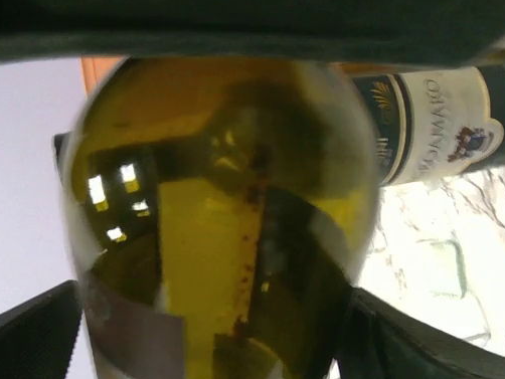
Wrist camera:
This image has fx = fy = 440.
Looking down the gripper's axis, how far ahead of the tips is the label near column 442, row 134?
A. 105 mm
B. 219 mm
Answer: A.
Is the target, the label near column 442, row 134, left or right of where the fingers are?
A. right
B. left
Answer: A.
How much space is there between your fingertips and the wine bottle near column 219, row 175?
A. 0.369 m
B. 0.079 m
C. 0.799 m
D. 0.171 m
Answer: B.
